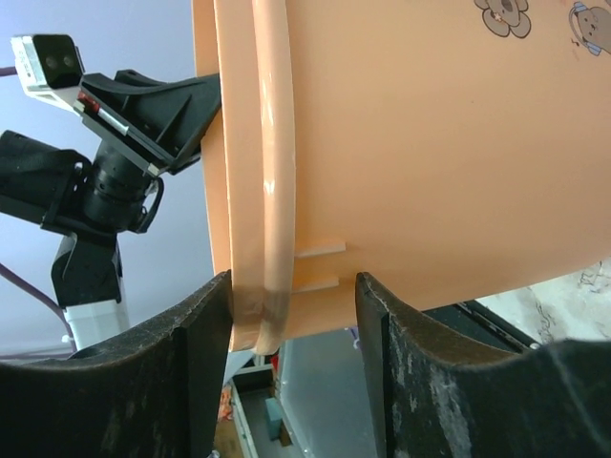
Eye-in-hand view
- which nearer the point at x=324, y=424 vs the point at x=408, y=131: the point at x=408, y=131
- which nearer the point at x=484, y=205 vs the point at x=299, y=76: the point at x=299, y=76
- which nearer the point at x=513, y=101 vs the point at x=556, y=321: the point at x=513, y=101
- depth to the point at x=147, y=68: 61 cm
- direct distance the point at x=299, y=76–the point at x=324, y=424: 75 cm
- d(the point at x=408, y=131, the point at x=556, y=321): 26 cm
